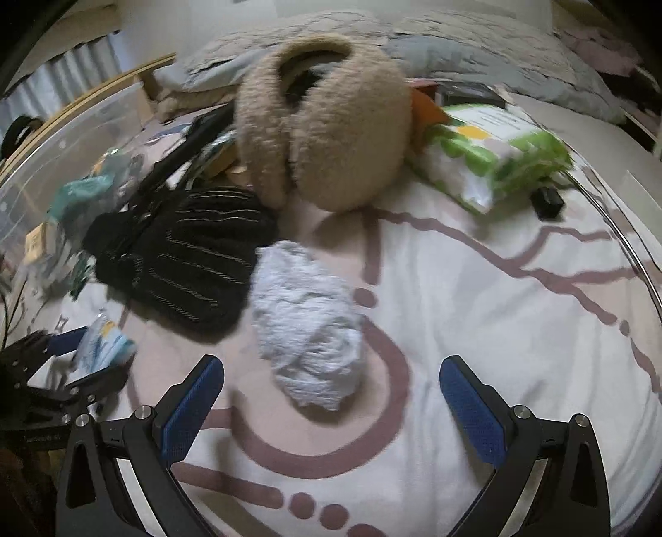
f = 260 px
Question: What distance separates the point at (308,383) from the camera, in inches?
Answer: Roughly 3.8 in.

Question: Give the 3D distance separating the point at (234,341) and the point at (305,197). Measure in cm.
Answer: It comes to 10.0 cm.

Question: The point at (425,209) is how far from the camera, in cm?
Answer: Maybe 17.4 cm.

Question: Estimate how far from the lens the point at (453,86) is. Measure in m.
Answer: 0.278 m, roughly.

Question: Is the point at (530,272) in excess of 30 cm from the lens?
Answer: No

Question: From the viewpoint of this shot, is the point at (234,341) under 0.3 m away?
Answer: Yes

